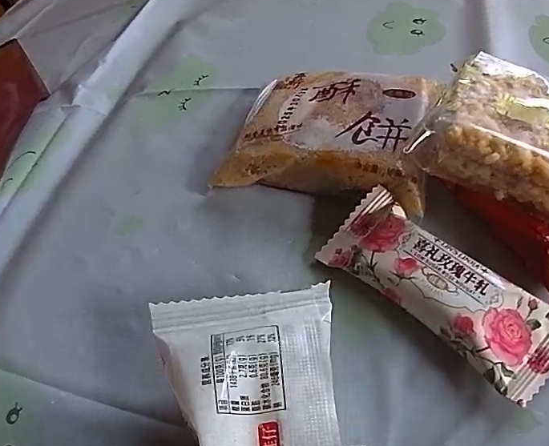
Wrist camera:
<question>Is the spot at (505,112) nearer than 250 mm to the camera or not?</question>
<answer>yes</answer>
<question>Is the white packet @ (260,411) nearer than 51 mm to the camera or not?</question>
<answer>no</answer>
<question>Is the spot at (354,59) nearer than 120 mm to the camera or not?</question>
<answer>no</answer>
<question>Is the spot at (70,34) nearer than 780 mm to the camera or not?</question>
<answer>yes</answer>
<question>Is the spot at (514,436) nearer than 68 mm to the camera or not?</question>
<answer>no</answer>
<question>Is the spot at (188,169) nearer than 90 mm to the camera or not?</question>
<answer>no</answer>
